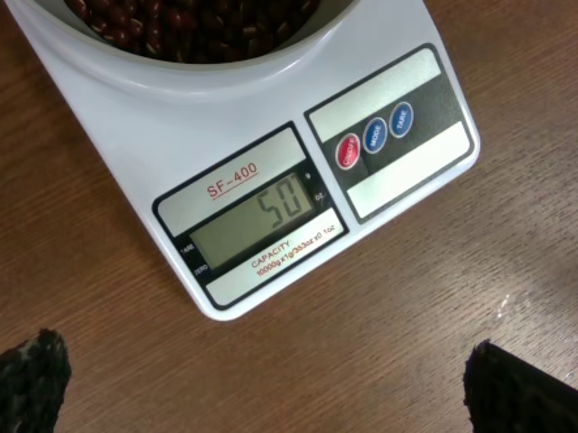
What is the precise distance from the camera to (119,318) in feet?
0.61

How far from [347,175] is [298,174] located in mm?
23

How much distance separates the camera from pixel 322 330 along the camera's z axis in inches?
8.12

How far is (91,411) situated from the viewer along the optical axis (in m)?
0.18

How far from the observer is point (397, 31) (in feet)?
0.61

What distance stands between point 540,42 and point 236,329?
0.22 meters

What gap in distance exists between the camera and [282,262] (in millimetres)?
184

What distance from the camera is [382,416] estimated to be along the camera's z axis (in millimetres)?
215

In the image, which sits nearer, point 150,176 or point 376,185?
point 150,176

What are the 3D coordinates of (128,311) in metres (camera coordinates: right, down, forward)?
(-0.072, 0.042, 0.186)

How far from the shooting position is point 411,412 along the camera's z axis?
8.60 inches

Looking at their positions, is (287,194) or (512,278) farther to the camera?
(512,278)

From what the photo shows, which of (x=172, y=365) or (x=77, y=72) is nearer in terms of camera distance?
(x=77, y=72)

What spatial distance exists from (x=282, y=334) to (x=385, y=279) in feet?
0.19

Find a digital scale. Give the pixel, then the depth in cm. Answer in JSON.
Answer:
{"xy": [287, 174], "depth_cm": 18.0}

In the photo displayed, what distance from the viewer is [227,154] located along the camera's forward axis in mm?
172

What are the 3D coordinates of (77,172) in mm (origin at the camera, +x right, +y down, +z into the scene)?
(-92, -19, 180)

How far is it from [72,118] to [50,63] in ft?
0.09
